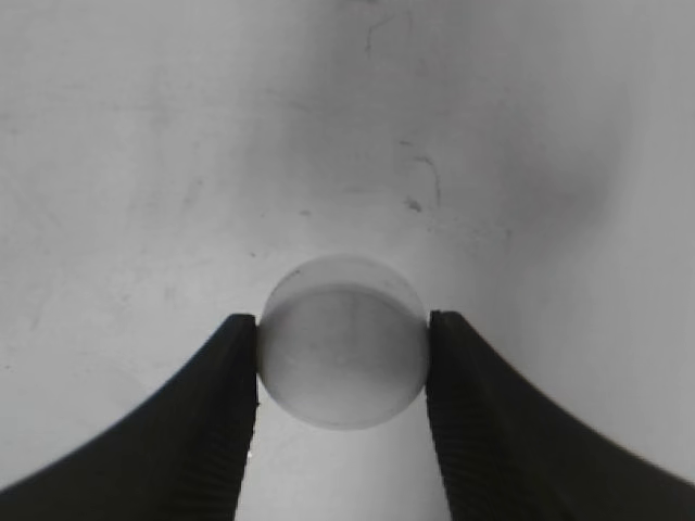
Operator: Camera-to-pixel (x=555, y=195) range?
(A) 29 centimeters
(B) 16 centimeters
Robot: B
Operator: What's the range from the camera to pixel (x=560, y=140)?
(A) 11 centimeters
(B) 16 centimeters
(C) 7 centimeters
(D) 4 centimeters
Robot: B
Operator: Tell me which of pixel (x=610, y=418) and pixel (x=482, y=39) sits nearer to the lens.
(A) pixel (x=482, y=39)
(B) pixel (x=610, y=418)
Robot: A
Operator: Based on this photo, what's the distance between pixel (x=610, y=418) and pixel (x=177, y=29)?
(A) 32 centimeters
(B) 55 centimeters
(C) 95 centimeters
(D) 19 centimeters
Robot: D
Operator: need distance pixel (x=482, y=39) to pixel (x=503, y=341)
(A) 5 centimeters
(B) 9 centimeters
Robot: B
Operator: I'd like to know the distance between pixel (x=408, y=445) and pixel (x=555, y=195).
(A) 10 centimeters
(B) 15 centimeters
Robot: A
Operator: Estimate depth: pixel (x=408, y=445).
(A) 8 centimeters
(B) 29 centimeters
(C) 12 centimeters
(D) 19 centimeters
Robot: D
